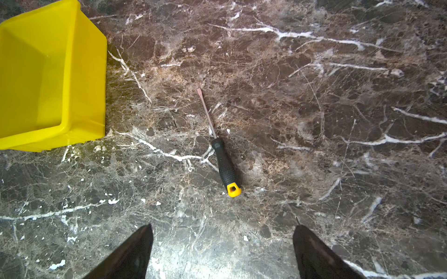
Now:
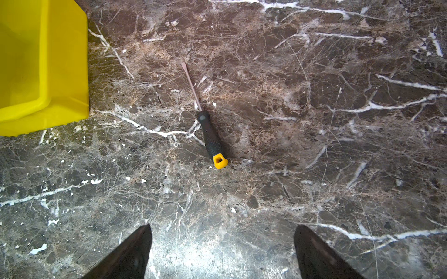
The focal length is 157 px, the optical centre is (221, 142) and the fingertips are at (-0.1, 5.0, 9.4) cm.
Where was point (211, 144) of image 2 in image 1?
[225, 173]
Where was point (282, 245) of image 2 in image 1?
[294, 277]
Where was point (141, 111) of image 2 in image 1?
[158, 134]
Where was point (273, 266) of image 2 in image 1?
out of view
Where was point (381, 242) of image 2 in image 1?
out of view
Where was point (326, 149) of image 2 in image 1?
[339, 181]
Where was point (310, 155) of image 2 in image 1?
[324, 187]
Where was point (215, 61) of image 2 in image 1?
[230, 88]
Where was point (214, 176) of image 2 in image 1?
[227, 202]
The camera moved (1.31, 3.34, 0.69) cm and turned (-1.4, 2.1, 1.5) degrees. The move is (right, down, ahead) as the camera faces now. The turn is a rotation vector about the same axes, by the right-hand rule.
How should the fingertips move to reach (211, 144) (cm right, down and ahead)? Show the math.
Match in image 1: (225, 173)
Lens distortion: small, but non-square pixels can throw off triangulation
Depth by eye ≈ 22.3 cm
Right of the camera = (x - centre x) * depth / focal length = (211 - 221) * 22.3 / 157 = -1.4 cm
Down from the camera = (y - centre y) * depth / focal length = (144 - 142) * 22.3 / 157 = 0.3 cm
Offset = (right, down, depth) - fingertips = (-1.4, 0.3, 22.3) - (-0.1, 5.0, 9.4) = (-1.3, -4.7, 12.9) cm
Between the fingers? no
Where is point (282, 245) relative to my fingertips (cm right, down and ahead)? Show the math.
Match in image 1: (294, 277)
Lens distortion: small, but non-square pixels can throw off triangulation
Depth by eye ≈ 21.0 cm
Right of the camera ≈ 8.1 cm
Down from the camera ≈ 12.9 cm
Offset = (right, down, depth) - fingertips = (8.1, 12.9, 21.0) - (-0.1, 5.0, 9.4) = (8.2, 7.9, 11.6) cm
Between the fingers? no
